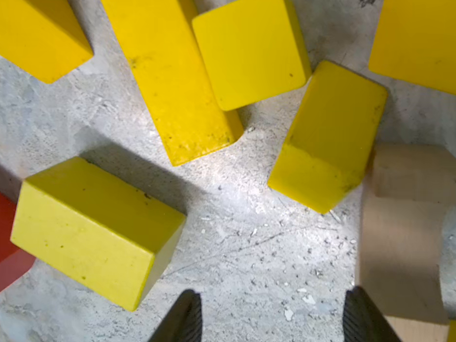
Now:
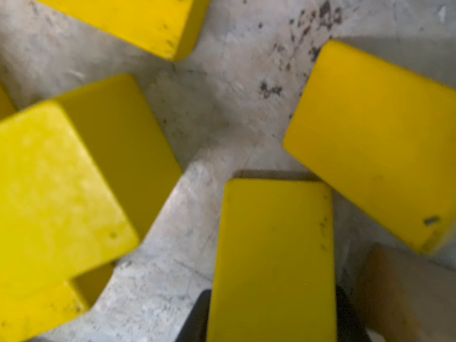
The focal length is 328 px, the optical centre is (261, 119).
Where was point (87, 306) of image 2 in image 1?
[233, 139]
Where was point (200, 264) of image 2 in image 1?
hidden
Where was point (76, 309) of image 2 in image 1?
[226, 139]
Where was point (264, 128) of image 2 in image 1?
[360, 29]
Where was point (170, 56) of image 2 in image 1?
out of view
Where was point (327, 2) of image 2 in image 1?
out of view
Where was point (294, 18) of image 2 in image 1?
out of view
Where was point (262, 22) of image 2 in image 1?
out of view
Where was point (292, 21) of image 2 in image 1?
out of view
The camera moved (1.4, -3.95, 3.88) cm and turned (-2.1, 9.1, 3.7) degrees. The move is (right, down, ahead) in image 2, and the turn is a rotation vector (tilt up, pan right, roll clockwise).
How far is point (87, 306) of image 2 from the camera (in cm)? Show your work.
Match in image 1: (233, 139)
Lens distortion: small, but non-square pixels can throw off triangulation
Depth by eye ≈ 8.1 cm
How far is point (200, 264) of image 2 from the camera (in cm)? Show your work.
Match in image 1: hidden, so can't triangulate
Depth by eye ≈ 9.5 cm
